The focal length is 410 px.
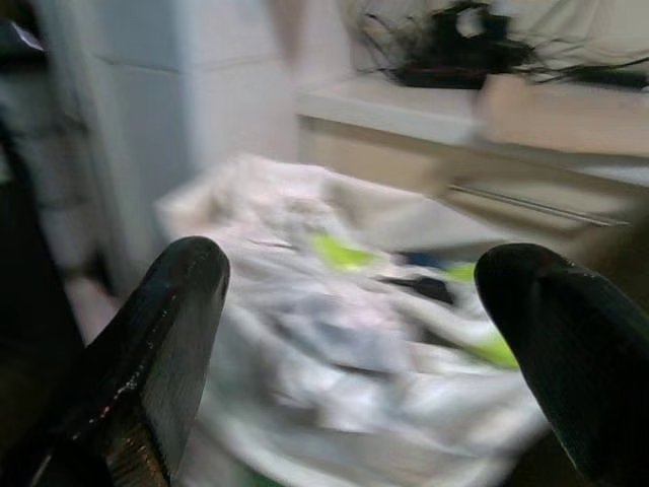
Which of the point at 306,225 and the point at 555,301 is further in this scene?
the point at 306,225

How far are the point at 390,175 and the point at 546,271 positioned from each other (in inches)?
20.53

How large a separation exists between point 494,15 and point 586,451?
937 mm

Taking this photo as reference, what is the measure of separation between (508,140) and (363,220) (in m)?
0.19

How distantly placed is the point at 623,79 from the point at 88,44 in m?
0.91

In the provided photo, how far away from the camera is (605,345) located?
64mm

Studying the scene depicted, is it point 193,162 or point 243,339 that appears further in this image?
point 193,162

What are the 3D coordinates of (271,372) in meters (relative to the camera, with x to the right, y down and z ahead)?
(-0.031, 0.078, 0.238)

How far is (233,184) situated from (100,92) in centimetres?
19.1

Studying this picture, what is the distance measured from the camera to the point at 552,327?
0.07m

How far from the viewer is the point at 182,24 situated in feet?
1.24

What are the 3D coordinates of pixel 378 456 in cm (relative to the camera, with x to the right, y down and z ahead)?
(2.9, 11.7, 21.9)

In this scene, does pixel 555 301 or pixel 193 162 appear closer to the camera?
pixel 555 301

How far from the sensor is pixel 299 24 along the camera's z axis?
0.53m

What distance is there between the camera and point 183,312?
0.235 feet

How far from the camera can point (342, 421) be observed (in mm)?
215

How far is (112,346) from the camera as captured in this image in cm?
6.2

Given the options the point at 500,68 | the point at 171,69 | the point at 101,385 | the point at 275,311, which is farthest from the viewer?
the point at 500,68

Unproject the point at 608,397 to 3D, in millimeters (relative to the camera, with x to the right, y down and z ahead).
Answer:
(44, 25, 63)

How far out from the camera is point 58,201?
2.362 ft

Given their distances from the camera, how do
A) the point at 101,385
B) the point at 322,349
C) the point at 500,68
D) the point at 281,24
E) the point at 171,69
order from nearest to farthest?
the point at 101,385 → the point at 322,349 → the point at 171,69 → the point at 281,24 → the point at 500,68

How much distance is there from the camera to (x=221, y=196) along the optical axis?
429mm

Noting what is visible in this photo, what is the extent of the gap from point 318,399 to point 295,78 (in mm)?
458
